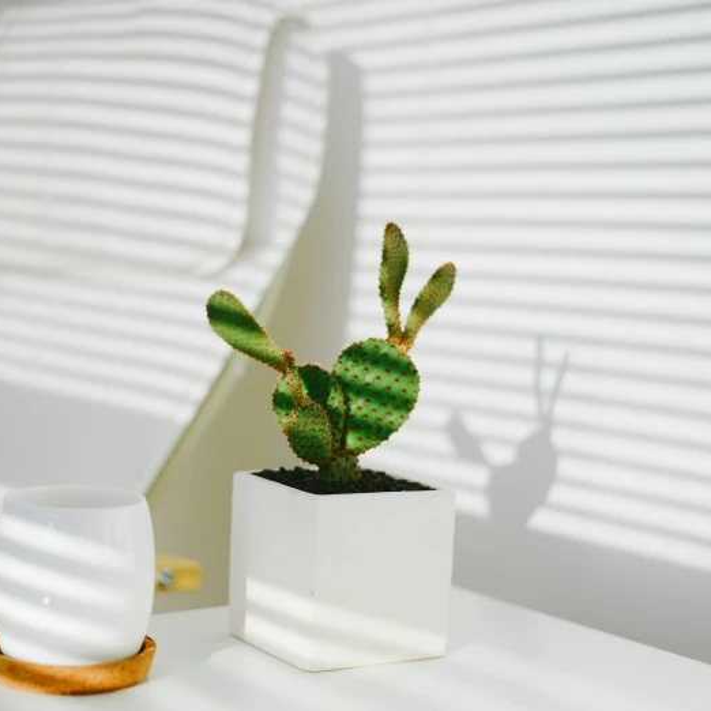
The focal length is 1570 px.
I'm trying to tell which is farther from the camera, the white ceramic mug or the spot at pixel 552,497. The spot at pixel 552,497
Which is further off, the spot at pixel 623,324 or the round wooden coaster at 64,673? The spot at pixel 623,324
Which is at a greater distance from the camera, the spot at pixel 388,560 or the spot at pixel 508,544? The spot at pixel 508,544
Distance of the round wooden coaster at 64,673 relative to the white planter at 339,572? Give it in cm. 16.7cm
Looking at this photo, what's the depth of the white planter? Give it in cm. 90.1cm
